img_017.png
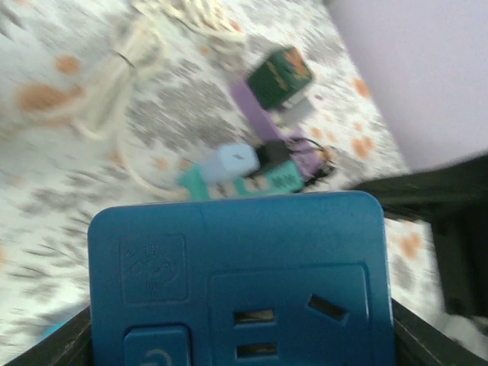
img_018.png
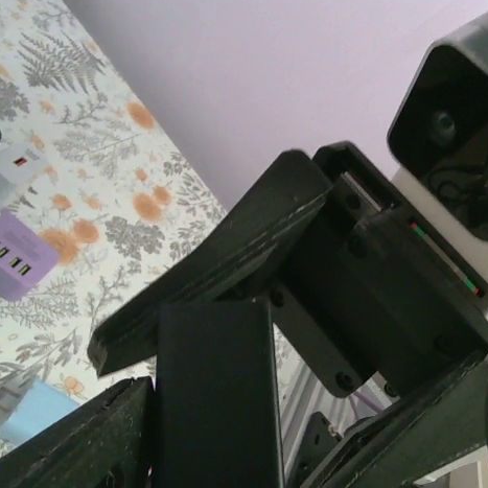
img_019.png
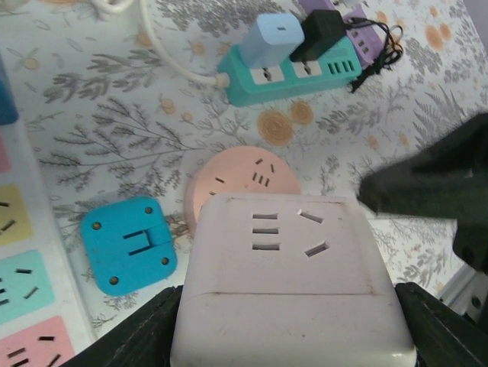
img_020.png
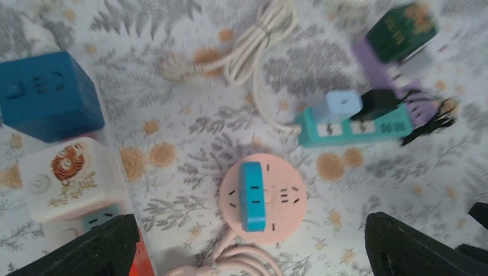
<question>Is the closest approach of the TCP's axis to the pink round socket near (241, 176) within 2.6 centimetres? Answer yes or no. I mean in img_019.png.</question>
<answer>No.</answer>
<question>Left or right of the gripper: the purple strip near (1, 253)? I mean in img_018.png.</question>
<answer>Left.</answer>
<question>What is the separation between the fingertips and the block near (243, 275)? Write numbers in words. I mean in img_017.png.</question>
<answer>Four centimetres.</answer>
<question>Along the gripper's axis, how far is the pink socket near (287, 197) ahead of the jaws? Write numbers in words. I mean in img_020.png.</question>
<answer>Sixteen centimetres.</answer>
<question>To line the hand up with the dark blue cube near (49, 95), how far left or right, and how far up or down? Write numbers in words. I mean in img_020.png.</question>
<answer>Left: seventeen centimetres / up: two centimetres.</answer>
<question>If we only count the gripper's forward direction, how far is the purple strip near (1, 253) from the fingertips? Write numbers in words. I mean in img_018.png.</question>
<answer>Twenty-six centimetres.</answer>
